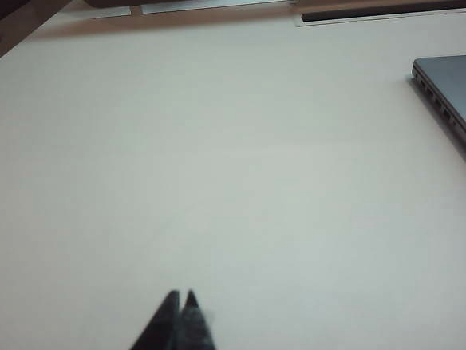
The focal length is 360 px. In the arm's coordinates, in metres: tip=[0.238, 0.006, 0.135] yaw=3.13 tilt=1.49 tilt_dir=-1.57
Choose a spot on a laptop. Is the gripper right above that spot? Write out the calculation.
Laptop: pixel (440, 76)
Going straight down, the gripper lands: below the image
Error right in the image ≈ 0.225 m
Error up in the image ≈ 0.305 m
Image right, in the arm's axes = (cos(yaw), sin(yaw)) = (cos(3.13), sin(3.13)) = (-1.000, 0.012)
Image up, in the arm's axes = (-sin(yaw), cos(yaw)) = (-0.012, -1.000)
Move = error right * image right + error up * image up = 0.225 * (-1.000, 0.012) + 0.305 * (-0.012, -1.000) = (-0.229, -0.302) m
Goal = tip + move = (0.238, 0.006) + (-0.229, -0.302) = (0.009, -0.296) m
Distance to move = sqrt((-0.229)^2 + (-0.302)^2) = 0.379 m
Lined up (within 0.02 m)? 0.379 >= 0.02, so no
